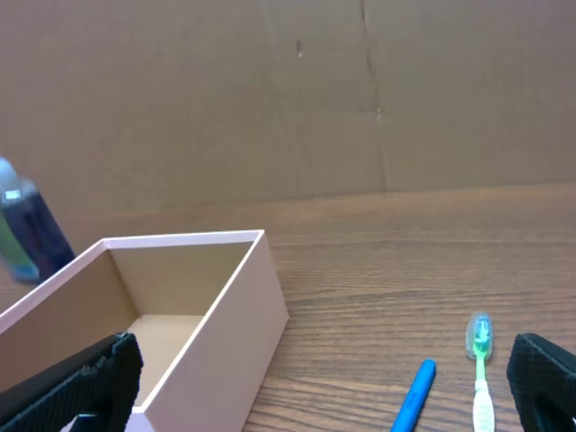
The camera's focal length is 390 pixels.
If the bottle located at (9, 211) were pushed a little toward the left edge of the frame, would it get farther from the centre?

yes

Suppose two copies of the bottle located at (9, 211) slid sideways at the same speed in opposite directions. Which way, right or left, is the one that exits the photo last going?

right

